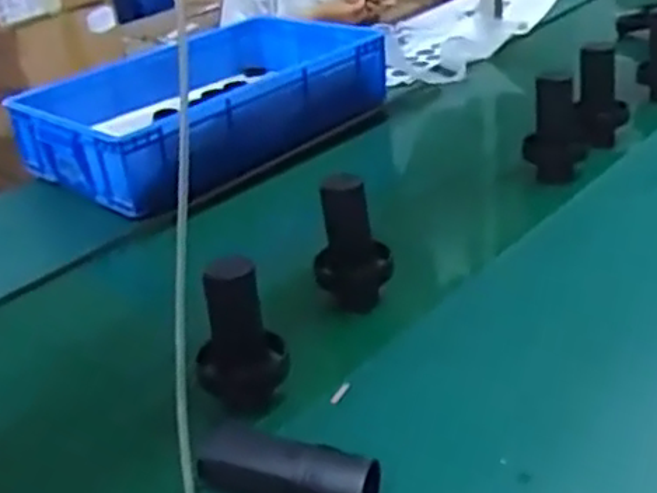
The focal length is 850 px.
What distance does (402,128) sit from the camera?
68.93 inches

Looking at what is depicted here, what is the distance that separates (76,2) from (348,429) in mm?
2065

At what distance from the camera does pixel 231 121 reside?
138.8cm

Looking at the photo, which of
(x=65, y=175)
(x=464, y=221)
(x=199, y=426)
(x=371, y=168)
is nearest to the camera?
(x=199, y=426)

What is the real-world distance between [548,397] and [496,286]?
0.661ft

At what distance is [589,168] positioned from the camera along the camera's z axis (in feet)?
4.461

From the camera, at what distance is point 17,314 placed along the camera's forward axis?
3.878 feet

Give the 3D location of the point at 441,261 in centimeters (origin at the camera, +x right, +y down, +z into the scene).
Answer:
(25.3, 3.1, 192.8)

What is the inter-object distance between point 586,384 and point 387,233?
0.919 meters

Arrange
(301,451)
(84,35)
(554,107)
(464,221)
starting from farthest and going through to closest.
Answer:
1. (84,35)
2. (464,221)
3. (554,107)
4. (301,451)

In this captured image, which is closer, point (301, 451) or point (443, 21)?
point (301, 451)

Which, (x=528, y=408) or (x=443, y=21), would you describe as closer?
(x=528, y=408)

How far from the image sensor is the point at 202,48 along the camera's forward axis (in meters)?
1.899

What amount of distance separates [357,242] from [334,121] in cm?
63.0

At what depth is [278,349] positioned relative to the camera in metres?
0.909

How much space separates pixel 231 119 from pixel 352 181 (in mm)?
426

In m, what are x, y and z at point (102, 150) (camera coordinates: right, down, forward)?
(-0.356, -0.151, 1.315)

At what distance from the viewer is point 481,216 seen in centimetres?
203.2

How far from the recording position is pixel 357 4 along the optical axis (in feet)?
6.592

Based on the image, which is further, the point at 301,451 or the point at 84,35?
the point at 84,35

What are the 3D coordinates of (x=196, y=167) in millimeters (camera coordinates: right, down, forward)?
(-210, -126, 1340)

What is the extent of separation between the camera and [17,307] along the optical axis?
118.6cm

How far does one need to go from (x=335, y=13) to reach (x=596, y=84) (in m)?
0.785
